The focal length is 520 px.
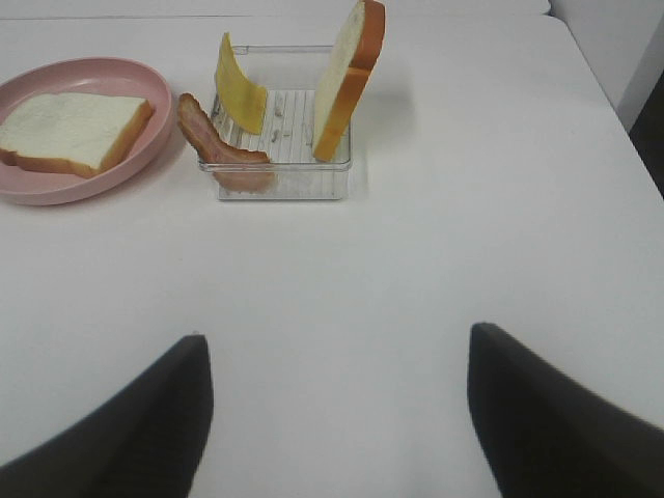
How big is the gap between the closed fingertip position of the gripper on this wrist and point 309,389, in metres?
0.25

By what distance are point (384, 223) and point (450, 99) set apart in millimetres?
192

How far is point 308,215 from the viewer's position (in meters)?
0.46

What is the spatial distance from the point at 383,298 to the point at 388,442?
10.8 centimetres

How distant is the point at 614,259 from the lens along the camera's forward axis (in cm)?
42.1

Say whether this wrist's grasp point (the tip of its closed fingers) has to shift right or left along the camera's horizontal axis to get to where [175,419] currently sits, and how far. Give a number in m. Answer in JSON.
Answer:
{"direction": "left", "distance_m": 0.029}

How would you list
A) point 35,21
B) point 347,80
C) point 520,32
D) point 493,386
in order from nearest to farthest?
point 493,386 < point 347,80 < point 520,32 < point 35,21

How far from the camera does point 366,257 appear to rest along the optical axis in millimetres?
429

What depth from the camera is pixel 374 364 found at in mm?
368

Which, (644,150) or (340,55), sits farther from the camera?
(644,150)

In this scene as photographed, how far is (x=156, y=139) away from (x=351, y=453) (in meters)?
0.33

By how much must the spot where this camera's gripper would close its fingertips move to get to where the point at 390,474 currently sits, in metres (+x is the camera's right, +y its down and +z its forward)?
(0.035, 0.119, 0.201)

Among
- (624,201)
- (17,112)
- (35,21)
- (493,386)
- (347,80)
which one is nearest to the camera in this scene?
(493,386)

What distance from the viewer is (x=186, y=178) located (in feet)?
1.62

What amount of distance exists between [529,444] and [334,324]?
0.30 m

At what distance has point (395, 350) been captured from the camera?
37.5cm

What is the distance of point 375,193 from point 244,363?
195mm

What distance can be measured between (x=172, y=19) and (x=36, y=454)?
2.289 feet

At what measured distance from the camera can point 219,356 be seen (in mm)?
375

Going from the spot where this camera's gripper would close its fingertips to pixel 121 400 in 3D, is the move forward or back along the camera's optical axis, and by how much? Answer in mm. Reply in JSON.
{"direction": "back", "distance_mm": 33}

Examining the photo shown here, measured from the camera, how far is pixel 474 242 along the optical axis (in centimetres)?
43.7

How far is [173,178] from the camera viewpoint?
49.4cm

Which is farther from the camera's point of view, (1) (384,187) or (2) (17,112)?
(2) (17,112)

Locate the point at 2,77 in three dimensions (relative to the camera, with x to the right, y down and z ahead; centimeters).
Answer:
(-38.2, -17.7, 60.6)

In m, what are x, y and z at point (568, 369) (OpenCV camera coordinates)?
(0.163, 0.097, 0.363)

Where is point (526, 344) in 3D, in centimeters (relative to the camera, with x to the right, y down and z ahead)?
(13.9, 8.2, 37.5)

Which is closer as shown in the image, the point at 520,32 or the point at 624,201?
the point at 624,201
